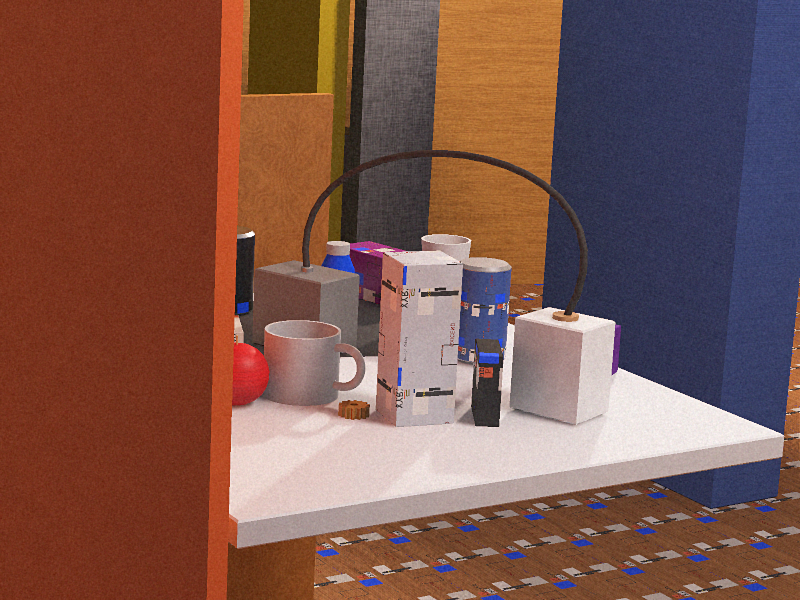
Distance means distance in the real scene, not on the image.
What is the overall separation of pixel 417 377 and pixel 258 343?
1.180 feet

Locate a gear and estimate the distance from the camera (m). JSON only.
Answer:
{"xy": [353, 409], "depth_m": 1.969}

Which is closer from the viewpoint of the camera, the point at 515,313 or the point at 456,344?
the point at 456,344

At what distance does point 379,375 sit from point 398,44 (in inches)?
72.68

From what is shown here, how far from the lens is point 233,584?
2.914 metres

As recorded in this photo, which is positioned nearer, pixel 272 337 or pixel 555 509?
pixel 272 337

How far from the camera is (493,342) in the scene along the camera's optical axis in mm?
2009

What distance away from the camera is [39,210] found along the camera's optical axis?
192.6 centimetres

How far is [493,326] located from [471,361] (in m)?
0.051

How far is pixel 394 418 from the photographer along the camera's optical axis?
195.6 cm

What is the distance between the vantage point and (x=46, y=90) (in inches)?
74.03

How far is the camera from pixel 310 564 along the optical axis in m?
2.984

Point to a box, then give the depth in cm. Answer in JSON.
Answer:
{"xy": [418, 338], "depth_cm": 193.7}

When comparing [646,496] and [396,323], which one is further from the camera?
[646,496]

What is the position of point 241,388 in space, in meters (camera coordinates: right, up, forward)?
(-0.172, -0.096, 1.971)

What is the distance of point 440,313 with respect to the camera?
6.363ft

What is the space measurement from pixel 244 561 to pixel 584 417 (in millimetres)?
1065

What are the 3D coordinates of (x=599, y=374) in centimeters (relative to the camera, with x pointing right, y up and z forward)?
(22.0, -8.2, 200.6)

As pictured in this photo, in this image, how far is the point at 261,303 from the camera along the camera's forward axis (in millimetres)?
2236
